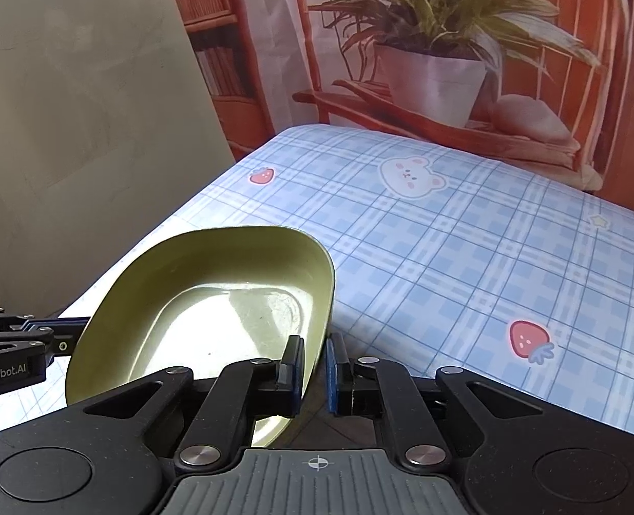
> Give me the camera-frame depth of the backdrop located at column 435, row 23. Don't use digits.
Thirty-four centimetres
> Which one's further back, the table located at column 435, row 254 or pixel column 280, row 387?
The table located at column 435, row 254
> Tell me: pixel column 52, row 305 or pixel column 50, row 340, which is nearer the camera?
Pixel column 50, row 340
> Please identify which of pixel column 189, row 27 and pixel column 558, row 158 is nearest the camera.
Pixel column 558, row 158
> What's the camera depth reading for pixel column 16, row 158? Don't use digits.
Seventy-two centimetres
